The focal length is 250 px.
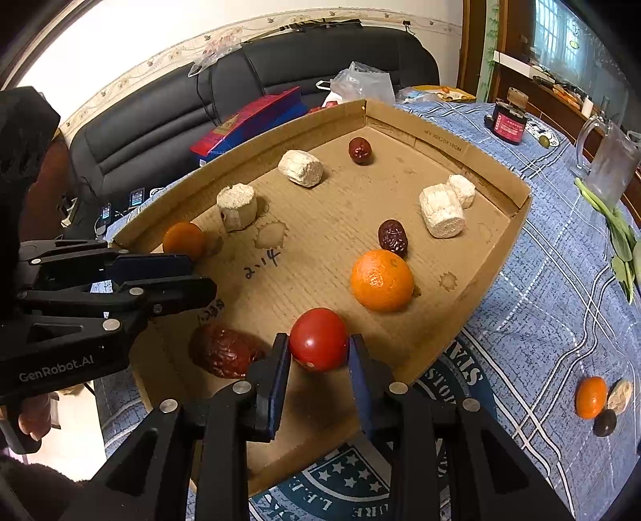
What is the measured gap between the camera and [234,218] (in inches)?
6.63

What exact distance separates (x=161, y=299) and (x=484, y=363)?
18.3cm

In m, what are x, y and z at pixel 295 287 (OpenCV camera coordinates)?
(-0.013, 0.007, 0.152)

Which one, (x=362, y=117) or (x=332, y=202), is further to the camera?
(x=362, y=117)

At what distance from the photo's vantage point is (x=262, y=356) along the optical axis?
126mm

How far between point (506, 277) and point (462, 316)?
0.083 m

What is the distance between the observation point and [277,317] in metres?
0.144

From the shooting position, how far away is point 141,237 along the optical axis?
0.558ft

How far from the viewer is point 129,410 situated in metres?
0.113

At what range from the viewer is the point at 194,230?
6.32 inches

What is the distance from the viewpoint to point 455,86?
91.9 cm

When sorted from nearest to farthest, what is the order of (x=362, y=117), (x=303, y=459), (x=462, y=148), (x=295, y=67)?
(x=303, y=459), (x=462, y=148), (x=362, y=117), (x=295, y=67)

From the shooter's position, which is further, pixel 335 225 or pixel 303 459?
pixel 335 225

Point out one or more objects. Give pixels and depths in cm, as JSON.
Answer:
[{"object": "cardboard tray", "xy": [461, 281], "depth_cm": 14.8}]

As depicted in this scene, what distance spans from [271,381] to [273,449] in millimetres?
63

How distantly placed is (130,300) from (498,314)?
0.202 m

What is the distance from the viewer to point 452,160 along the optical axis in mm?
193

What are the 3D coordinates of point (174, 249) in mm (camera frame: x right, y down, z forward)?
(-101, -19, 154)
